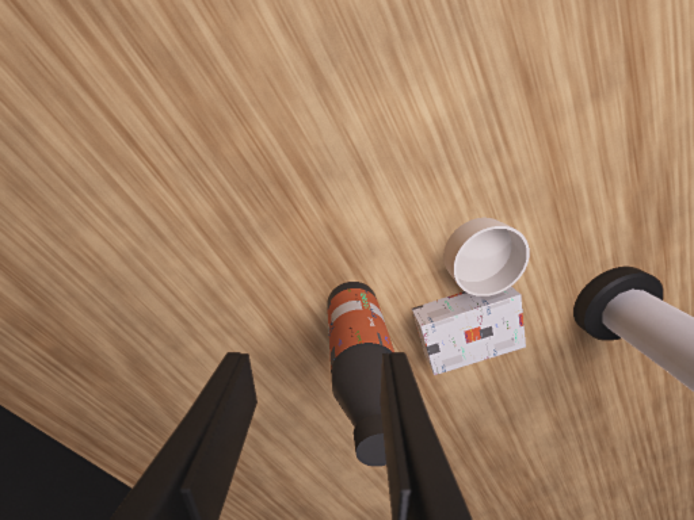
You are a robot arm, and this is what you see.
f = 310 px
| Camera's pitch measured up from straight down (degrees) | 25 degrees |
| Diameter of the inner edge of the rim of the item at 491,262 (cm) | 6.9cm |
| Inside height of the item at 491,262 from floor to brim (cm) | 2.5cm |
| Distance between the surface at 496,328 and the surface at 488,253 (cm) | 7.8cm |
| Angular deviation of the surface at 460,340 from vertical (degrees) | 90 degrees |
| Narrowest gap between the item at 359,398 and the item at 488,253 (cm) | 7.8cm |
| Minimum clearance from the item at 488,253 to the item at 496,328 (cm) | 0.6cm |
